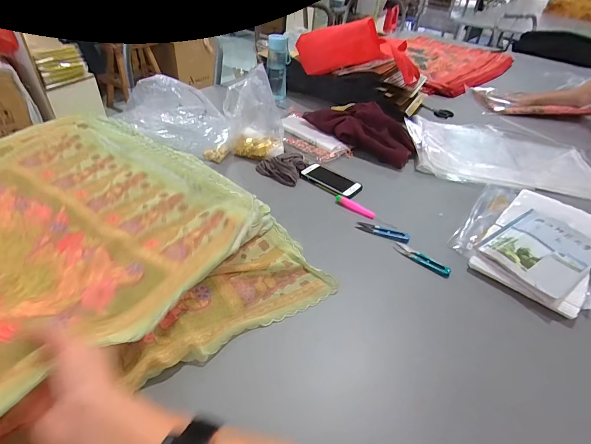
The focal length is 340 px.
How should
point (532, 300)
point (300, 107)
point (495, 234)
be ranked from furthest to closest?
point (300, 107) > point (495, 234) > point (532, 300)

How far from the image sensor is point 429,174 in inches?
31.35

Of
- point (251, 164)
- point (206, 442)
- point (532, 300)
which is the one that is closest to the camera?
point (206, 442)

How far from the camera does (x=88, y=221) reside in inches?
21.52

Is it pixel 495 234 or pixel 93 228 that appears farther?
pixel 495 234

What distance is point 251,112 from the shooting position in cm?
77.3

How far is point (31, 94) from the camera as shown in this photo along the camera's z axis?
191.8 cm

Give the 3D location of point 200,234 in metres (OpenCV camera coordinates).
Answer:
(-0.149, 0.019, 0.531)

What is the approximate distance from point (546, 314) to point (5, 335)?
0.702m

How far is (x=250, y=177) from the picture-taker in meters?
0.775

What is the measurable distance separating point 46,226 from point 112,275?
0.185 metres

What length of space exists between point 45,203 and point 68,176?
8.8cm

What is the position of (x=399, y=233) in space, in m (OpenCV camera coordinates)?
(0.197, 0.022, 0.637)

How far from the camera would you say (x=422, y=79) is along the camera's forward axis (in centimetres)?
108.3

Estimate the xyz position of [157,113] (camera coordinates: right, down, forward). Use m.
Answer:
(-0.349, -0.275, 0.852)

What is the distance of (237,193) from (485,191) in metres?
0.579

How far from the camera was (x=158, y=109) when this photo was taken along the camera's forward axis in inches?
33.63

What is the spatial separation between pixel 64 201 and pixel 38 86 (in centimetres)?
183.1

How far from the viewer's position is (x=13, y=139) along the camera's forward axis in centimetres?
70.7

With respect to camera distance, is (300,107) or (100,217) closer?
(100,217)

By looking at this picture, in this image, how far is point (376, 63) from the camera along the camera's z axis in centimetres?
97.6

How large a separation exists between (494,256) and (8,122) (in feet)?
7.660

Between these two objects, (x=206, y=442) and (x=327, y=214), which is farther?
(x=327, y=214)
